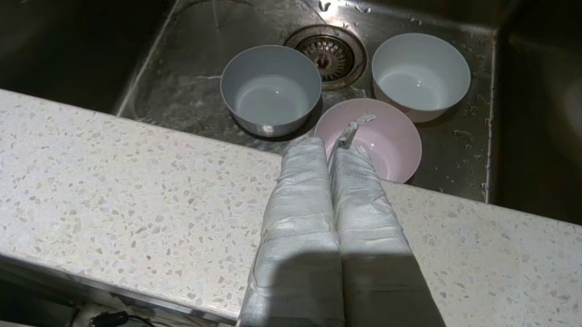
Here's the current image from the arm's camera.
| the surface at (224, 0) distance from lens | 24.9 in |
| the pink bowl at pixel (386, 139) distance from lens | 20.1 in |
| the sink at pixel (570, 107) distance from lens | 15.0 in |
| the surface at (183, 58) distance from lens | 22.7 in |
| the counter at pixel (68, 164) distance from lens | 9.6 in |
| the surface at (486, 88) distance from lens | 22.2 in |
